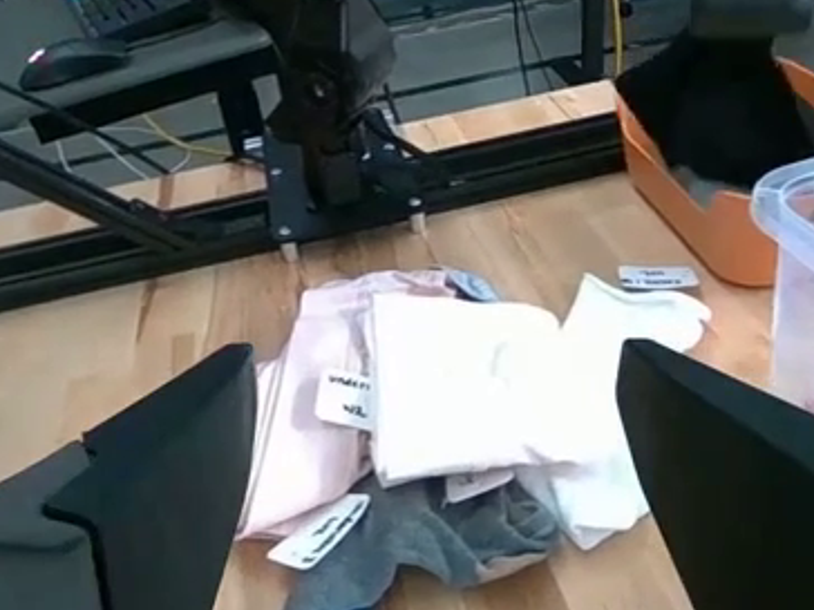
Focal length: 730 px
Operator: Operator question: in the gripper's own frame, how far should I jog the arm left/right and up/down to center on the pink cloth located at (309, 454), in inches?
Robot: The sideways and vertical offset from the gripper's axis to the pink cloth located at (309, 454) is 1.9 in to the left and 7.3 in down.
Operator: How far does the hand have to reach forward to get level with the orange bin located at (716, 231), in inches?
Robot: Close to 13.6 in.
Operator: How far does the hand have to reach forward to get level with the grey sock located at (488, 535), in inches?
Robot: Close to 6.9 in.
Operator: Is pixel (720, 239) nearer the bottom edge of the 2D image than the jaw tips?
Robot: No.
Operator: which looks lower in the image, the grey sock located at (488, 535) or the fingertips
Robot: In the image, the grey sock located at (488, 535) appears lower than the fingertips.
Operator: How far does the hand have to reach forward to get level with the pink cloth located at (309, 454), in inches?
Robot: Close to 8.9 in.
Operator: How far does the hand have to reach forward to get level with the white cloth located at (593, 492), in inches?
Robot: Close to 7.8 in.
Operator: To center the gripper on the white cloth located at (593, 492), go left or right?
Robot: My answer: right.
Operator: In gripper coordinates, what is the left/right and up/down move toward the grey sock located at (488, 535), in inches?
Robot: The alignment correction needed for the grey sock located at (488, 535) in the end effector's frame is 1.5 in to the right and 7.6 in down.
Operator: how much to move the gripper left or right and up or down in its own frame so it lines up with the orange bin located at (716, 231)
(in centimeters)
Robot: Aligning the claw with the orange bin located at (716, 231) in the end effector's frame takes 20.5 cm to the right and 10.2 cm down.
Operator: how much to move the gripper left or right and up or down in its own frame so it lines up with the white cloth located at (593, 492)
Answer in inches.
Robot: Shift 3.7 in to the right and 7.4 in down.
